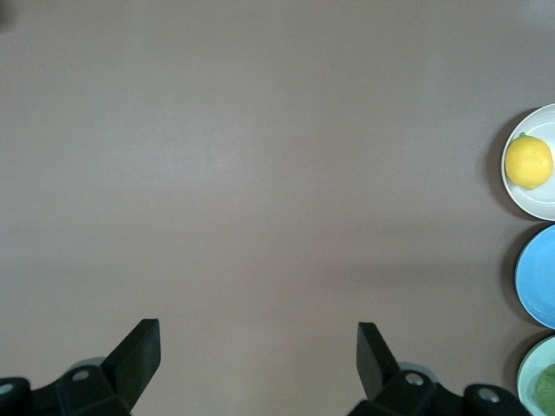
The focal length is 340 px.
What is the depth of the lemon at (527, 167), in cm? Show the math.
True size ≈ 8.0 cm
Endpoints: (521, 186), (537, 138)
Size in the image = √((537 − 521)² + (186 − 138)²) = 51 px
Distance from the camera = focal length × true size / size in the image = 340 × 8.0 / 51 = 53.3 cm
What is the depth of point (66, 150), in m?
0.608
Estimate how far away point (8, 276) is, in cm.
63.5
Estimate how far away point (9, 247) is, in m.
0.629
